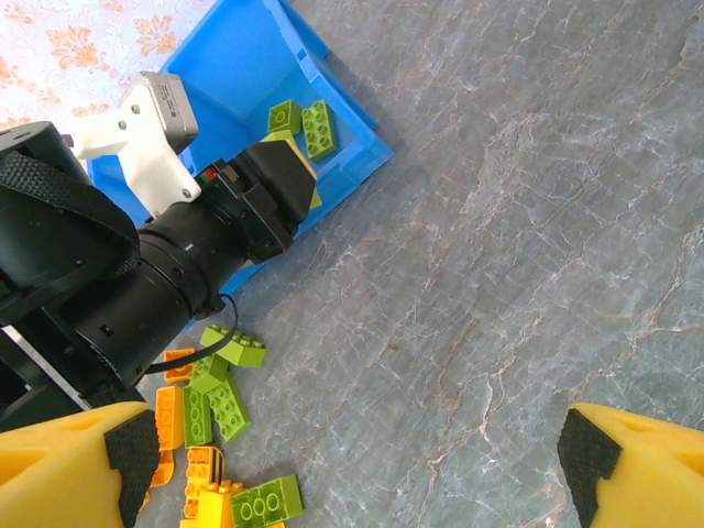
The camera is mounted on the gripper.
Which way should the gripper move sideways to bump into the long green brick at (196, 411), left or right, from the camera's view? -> Left
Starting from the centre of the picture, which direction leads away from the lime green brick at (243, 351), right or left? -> Right
